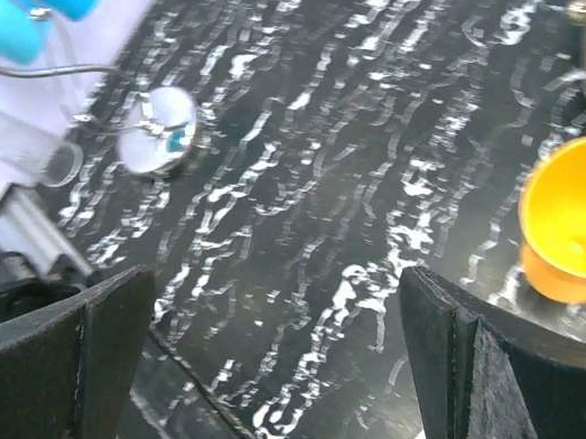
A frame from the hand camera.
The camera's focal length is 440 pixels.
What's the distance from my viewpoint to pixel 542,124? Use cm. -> Maybe 42.3 cm.
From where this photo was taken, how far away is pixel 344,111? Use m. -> Depth: 0.525 m.
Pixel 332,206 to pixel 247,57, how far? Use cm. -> Around 26.7 cm.
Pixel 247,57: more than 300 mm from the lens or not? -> Yes
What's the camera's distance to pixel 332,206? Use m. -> That's 0.498 m.
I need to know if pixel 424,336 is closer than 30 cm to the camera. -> Yes
